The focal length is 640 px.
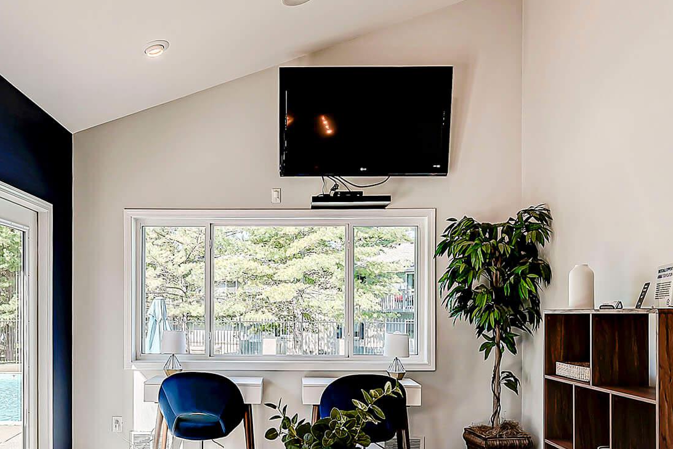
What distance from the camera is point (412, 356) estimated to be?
193 inches

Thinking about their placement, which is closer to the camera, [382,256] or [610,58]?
[610,58]

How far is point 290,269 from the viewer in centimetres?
499

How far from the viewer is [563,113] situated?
14.6 feet

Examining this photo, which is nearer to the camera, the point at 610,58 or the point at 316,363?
the point at 610,58

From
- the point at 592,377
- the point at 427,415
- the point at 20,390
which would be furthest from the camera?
the point at 427,415

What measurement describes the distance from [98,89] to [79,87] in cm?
15

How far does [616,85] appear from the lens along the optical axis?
381 cm

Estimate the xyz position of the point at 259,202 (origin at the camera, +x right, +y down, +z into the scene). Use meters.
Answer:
(-0.62, -0.15, 4.99)

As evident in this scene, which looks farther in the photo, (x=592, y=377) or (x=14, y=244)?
(x=14, y=244)

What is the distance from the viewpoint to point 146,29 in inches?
146

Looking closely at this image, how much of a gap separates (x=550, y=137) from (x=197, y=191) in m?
2.54

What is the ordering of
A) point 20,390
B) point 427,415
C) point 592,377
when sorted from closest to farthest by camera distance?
point 592,377 < point 20,390 < point 427,415

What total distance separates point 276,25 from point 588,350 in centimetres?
275

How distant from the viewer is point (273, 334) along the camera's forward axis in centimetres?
491

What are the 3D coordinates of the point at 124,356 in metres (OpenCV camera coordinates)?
(-1.67, 1.04, 4.72)

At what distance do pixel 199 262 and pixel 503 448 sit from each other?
2.62 m

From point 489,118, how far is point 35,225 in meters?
3.42

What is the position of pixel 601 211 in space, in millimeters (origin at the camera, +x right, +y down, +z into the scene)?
(1485, -38, 3894)

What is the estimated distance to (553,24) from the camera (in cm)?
469

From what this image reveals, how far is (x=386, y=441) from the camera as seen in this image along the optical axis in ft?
14.1

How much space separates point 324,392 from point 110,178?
93.0 inches

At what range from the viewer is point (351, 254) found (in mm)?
5049
